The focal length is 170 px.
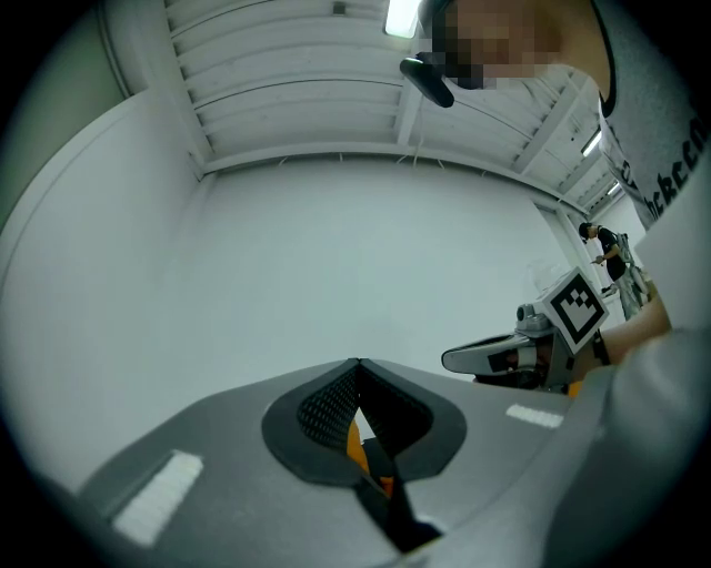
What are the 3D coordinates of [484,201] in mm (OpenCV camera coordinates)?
(1309, -833, 1358)

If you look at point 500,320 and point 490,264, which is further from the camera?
point 490,264

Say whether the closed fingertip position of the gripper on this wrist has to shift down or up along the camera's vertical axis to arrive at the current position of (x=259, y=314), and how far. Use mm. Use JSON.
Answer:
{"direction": "down", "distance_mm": 110}

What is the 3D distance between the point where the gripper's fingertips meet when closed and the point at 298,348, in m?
0.76

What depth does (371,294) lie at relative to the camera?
2.967 feet

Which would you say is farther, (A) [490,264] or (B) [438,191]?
(B) [438,191]

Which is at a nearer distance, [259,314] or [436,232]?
[259,314]

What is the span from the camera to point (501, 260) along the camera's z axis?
111.6 centimetres

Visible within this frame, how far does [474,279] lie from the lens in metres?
1.02

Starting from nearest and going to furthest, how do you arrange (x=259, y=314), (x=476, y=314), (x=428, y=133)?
(x=259, y=314) < (x=476, y=314) < (x=428, y=133)

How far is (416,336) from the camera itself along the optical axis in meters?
0.84

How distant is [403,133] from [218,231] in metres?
1.66

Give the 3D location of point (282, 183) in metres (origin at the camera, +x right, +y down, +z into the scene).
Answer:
(-0.587, -0.803, 1.172)

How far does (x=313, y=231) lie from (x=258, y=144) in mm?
1090

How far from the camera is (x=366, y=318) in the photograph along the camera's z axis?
2.789 ft

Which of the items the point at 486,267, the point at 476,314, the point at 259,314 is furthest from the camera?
the point at 486,267

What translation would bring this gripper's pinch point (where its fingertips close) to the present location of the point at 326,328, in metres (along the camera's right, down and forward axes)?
(-0.156, 0.175, 0.701)

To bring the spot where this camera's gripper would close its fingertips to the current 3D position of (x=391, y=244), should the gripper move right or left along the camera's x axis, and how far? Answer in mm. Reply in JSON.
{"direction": "right", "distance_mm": 220}

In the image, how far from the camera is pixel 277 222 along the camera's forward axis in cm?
102.5

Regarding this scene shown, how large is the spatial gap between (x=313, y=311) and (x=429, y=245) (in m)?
0.85

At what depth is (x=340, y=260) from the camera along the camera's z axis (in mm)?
966

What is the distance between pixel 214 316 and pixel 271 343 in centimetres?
37.1

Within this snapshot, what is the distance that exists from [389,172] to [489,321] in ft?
4.68

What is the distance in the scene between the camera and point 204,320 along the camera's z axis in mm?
729

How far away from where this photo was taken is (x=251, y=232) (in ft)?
3.21

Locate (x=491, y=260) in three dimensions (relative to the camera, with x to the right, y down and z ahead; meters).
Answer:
(1.062, -0.181, 1.101)

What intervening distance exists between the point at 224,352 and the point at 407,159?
7.018 ft
